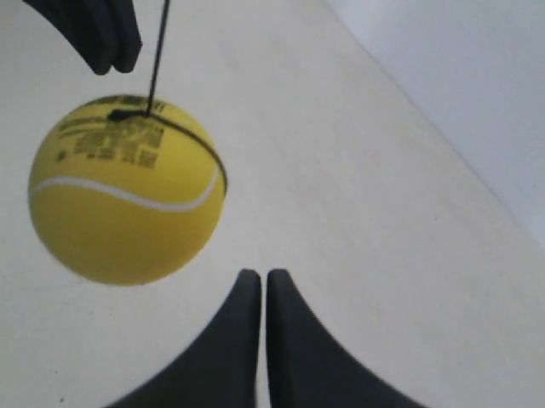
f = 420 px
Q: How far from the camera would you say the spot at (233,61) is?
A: 605 mm.
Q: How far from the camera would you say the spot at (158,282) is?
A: 327 mm.
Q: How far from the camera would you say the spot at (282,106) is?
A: 566 mm.
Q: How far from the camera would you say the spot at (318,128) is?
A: 560 mm.
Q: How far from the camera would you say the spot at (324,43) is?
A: 763 mm.
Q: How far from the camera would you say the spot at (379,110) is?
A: 657 mm.
